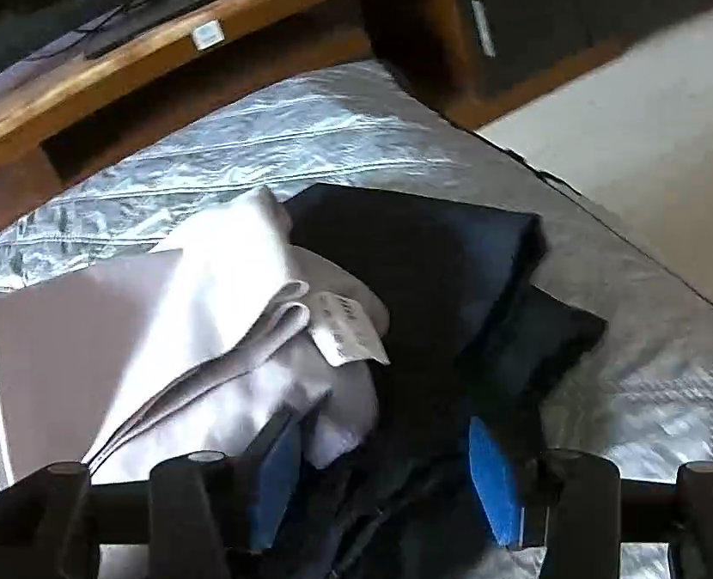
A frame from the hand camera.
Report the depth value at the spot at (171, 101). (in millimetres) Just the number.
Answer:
950
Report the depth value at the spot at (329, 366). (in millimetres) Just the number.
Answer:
139
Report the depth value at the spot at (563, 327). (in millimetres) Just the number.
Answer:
168
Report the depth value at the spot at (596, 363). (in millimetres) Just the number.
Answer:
160
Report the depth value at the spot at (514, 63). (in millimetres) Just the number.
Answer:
1255
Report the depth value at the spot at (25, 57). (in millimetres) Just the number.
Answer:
948
